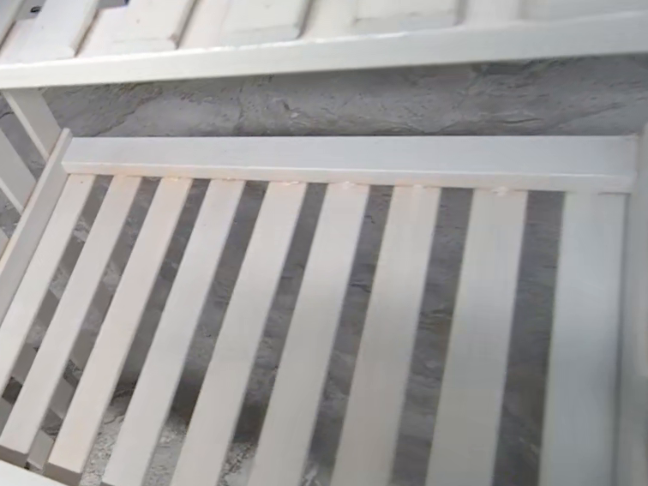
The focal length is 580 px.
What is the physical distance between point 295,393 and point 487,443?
0.229ft

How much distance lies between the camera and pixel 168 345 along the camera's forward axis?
0.269 metres

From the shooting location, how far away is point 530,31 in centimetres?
13.8

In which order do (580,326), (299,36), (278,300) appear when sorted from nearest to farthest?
1. (299,36)
2. (580,326)
3. (278,300)

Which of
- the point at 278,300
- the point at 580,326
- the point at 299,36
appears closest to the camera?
the point at 299,36

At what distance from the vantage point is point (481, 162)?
0.297m

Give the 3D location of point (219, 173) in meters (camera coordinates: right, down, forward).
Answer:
(-0.057, -0.035, 0.317)

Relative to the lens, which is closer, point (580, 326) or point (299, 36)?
point (299, 36)

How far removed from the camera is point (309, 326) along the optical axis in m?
0.269

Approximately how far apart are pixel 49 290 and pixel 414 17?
0.238m

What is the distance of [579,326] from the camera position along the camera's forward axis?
259 mm

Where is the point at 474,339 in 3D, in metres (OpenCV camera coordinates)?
(0.054, 0.037, 0.259)

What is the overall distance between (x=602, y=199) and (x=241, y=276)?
14.5 cm

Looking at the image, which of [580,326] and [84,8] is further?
[580,326]

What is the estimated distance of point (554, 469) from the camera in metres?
0.230

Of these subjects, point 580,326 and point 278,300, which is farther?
point 278,300

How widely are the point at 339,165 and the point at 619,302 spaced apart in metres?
0.121

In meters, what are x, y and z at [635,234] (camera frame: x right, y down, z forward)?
(0.106, 0.000, 0.269)

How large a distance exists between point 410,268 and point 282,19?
0.154 meters

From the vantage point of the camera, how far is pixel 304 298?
0.276m

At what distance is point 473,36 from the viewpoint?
0.140 meters

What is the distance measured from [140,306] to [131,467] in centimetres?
8.0

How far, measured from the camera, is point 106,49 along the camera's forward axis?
0.156 metres
